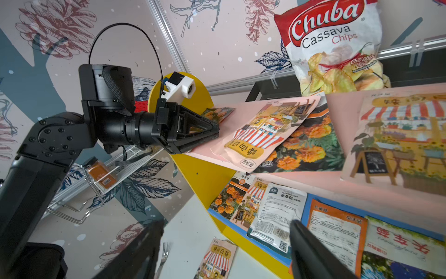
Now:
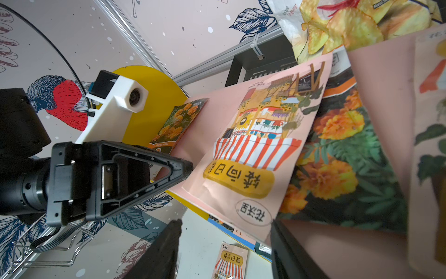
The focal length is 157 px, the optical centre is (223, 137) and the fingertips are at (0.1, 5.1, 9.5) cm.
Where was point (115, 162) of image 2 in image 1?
[184, 116]
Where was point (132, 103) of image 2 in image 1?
[188, 92]
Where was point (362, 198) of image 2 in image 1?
[327, 160]
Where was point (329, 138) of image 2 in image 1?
[313, 137]
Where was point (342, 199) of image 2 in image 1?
[317, 161]
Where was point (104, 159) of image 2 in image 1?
[180, 113]
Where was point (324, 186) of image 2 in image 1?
[309, 157]
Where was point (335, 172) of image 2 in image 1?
[315, 151]
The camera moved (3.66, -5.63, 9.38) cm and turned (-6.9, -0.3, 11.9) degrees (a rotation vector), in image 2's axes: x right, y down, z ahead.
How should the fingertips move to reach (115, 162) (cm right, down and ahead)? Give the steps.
Match in image 1: (184, 116)
Lens distortion: small
Without the rotation = (184, 116) rotated by (6.9, 0.3, -11.9) degrees = (179, 105)
Disparity in x = 179 − 115 = 64 px
Pixels from centre = 179 − 223 = -44 px
Depth = (focal length × move right − pixels from centre × move ahead) / disparity = (157 × 3.66 − (-44) × 9.38) / 64 = (574.62 − (-412.72)) / 64 = 987.34 / 64 = 15.4 cm
Right of the camera ≈ -10.7 cm
Down from the camera ≈ 2.3 cm
From the fingertips = (right, down, depth) − fingertips = (-10.7, 2.3, 15.4) − (0.1, 5.1, 9.5) = (-10.8, -2.8, 5.9) cm
Is that point where the fingertips would close? no
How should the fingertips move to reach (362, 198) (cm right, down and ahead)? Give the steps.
Match in image 1: (327, 160)
Lens distortion: small
Without the rotation = (327, 160) rotated by (6.9, 0.3, -11.9) degrees = (329, 119)
Disparity in y = 119 − 198 = -79 px
Pixels from centre = 119 − 137 = -18 px
Depth = (focal length × move down − pixels from centre × move ahead) / disparity = (157 × (-5.63) − (-18) × 9.38) / (-79) = (-883.91 − (-168.84)) / (-79) = -715.07 / (-79) = 9.1 cm
Right of the camera ≈ 8.0 cm
Down from the camera ≈ 3.3 cm
From the fingertips = (right, down, depth) − fingertips = (8.0, 3.3, 9.1) − (0.1, 5.1, 9.5) = (7.9, -1.8, -0.4) cm
Is that point where the fingertips would close? no
